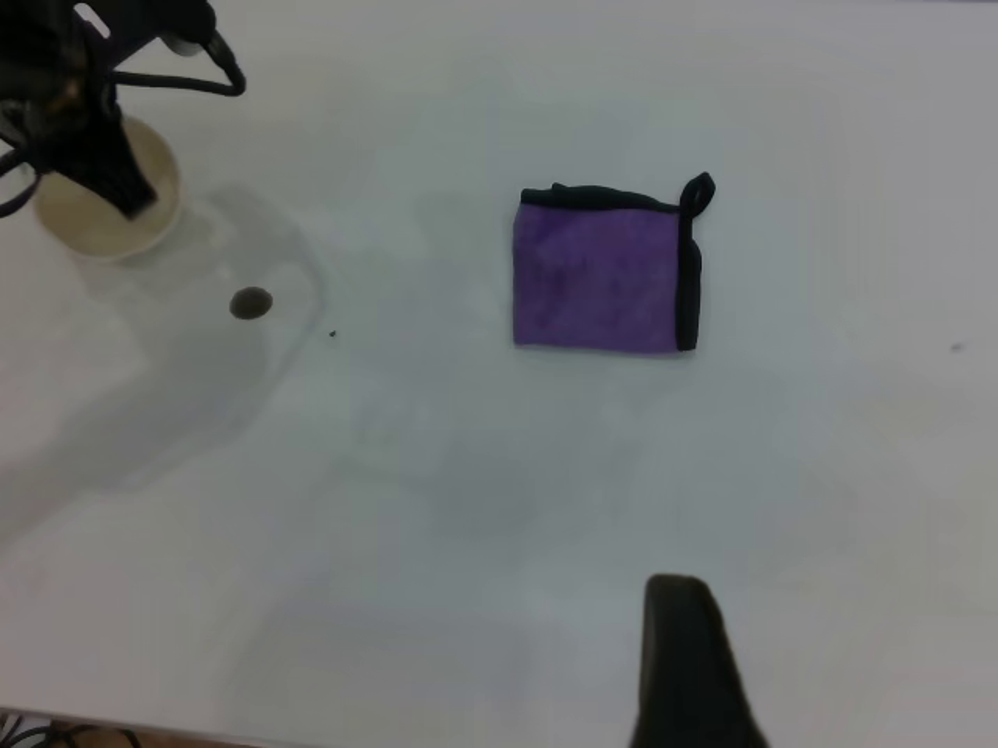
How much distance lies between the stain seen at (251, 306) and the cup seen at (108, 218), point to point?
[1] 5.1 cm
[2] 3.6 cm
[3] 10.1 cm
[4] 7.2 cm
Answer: 3
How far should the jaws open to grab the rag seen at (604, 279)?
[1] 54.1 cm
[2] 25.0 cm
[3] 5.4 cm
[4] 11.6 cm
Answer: 4
